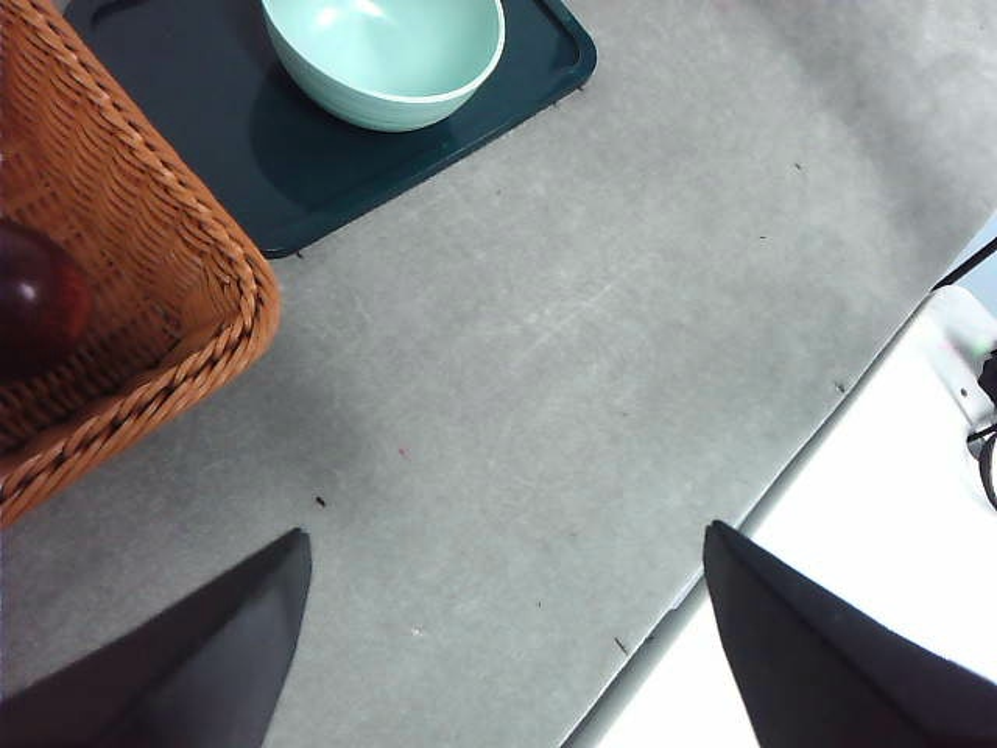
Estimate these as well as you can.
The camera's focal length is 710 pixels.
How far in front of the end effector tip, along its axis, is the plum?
135 mm
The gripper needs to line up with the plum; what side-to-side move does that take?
Left 167 mm
